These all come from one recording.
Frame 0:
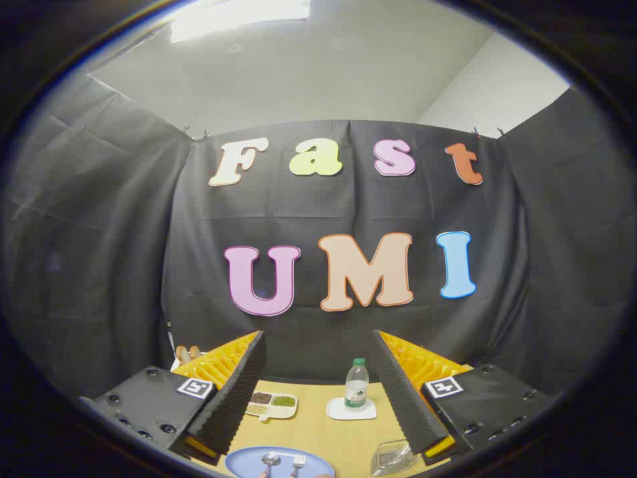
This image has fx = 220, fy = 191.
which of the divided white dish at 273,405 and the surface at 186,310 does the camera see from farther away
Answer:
Out of the divided white dish at 273,405 and the surface at 186,310, the one further from the camera is the surface at 186,310.
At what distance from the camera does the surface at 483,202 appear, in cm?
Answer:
The picture puts the surface at 483,202 at a depth of 78.8 centimeters.
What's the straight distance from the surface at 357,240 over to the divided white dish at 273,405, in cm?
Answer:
Measured in 3D, the distance from the surface at 357,240 to the divided white dish at 273,405 is 70.6 centimeters.
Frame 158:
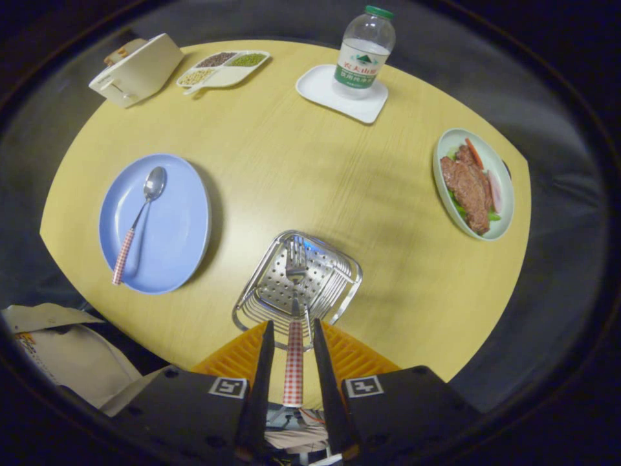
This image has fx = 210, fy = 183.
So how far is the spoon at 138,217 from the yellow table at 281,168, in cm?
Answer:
The distance from the spoon at 138,217 to the yellow table at 281,168 is 23.1 centimeters.
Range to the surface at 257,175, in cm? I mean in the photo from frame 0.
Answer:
The camera's distance to the surface at 257,175 comes out to 88.5 centimeters.
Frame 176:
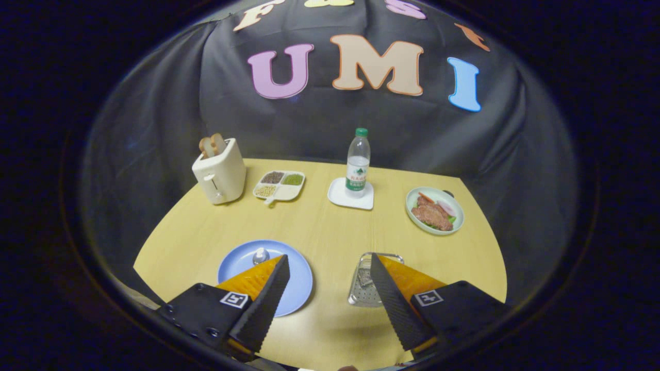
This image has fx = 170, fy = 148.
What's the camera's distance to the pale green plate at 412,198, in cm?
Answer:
The pale green plate at 412,198 appears at a camera distance of 48.8 centimeters.
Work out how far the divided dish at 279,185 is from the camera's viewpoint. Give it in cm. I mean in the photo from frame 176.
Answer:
The divided dish at 279,185 appears at a camera distance of 53.8 centimeters.
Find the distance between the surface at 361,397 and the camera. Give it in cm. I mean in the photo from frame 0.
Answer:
The surface at 361,397 sits 40.4 centimeters from the camera.
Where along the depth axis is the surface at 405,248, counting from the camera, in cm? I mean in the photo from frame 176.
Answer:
The camera sees the surface at 405,248 at a depth of 36.9 centimeters.
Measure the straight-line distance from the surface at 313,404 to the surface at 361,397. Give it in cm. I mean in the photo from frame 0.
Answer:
Measured point to point, the surface at 313,404 and the surface at 361,397 are 18.7 centimeters apart.
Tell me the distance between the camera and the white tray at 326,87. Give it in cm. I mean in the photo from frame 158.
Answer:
The distance between the lens and the white tray at 326,87 is 27.1 centimeters.
